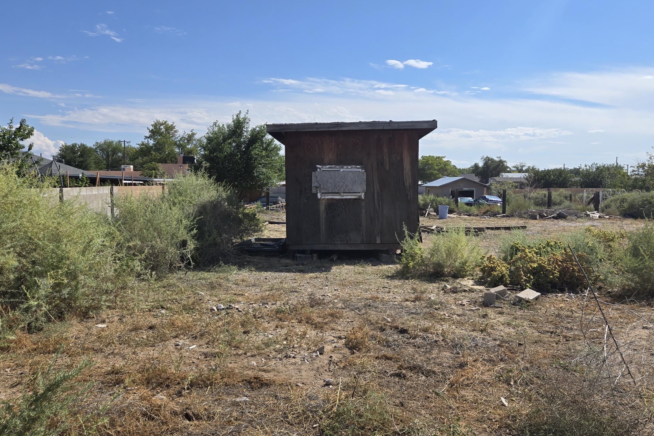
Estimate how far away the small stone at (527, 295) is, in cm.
630.9
